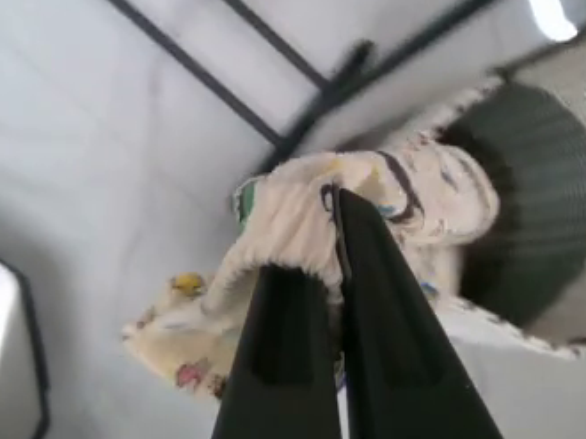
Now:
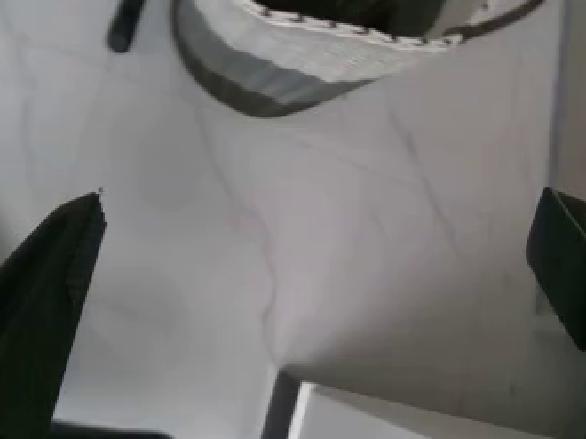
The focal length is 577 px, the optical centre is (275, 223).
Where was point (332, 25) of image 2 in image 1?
[471, 303]
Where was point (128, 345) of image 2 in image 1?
out of view
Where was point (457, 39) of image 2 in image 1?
out of view
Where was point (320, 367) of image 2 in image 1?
out of view
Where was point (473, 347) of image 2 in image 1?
out of view
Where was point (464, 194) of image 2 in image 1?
out of view
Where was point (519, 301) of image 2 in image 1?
out of view
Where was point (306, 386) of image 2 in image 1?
out of view
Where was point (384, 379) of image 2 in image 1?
out of view
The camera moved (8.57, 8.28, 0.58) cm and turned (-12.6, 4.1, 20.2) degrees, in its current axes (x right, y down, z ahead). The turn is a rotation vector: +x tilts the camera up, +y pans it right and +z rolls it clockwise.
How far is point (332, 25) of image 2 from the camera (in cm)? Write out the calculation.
Match in image 1: (471, 303)
Lens distortion: small
With the camera's turn undone = (471, 303) rotated by (12.6, -4.1, -20.2) degrees = (421, 113)
Shift in x = 421 - 332 = 89 px
Pixels from centre = 421 - 275 = 146 px
Depth = (focal length × move right - pixels from centre × move ahead) / shift = (577 × 8.57 - 146 × 0.58) / 89 = (4944.89 - 84.68) / 89 = 4860.21 / 89 = 54.6 cm
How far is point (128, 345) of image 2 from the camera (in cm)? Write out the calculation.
Match in image 1: out of view, so can't triangulate
Estimated depth ≈ 87.3 cm
